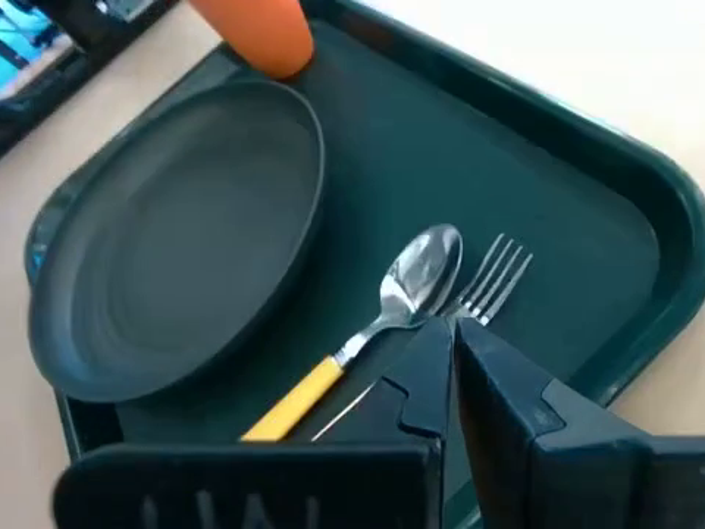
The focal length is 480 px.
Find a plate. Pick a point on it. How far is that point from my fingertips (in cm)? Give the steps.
Where the fingertips would meet: at (460, 347), depth ~ 10.9 cm
Plate: at (168, 234), depth ~ 39.0 cm
Forward = object depth - fingertip depth = 39.0 - 10.9 = 28.1 cm
Right of the fingertips ~ -21.3 cm
Down from the fingertips ~ -4.5 cm
Total distance = sqrt(forward**2 + right**2 + down**2) = sqrt(28.1**2 + (-21.3)**2 + (-4.5)**2) = 35.5 cm
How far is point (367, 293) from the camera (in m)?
0.313
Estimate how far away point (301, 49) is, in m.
0.417
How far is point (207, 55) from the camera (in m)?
0.498
